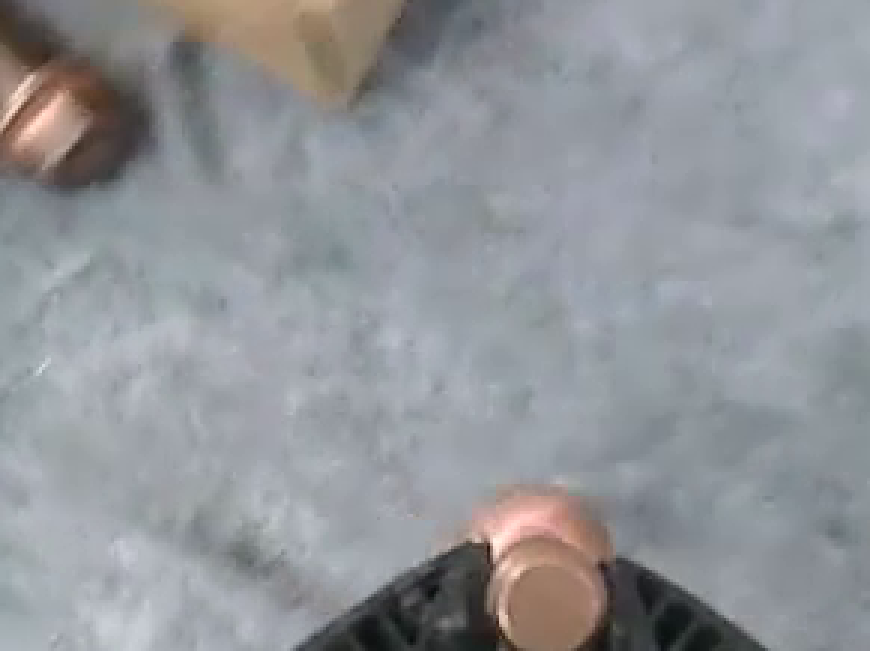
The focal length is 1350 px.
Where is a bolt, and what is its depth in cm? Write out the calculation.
Position in the image: (551, 592)
Endpoints: (491, 574), (602, 574)
Apparent span = 602 - 491 = 111 px
True span ≈ 1.0 cm
Distance = focal length × true span / apparent span = 1350 × 1.0 / 111 = 12.2 cm
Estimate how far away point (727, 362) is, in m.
0.215
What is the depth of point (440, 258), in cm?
21.4
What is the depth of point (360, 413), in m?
0.209
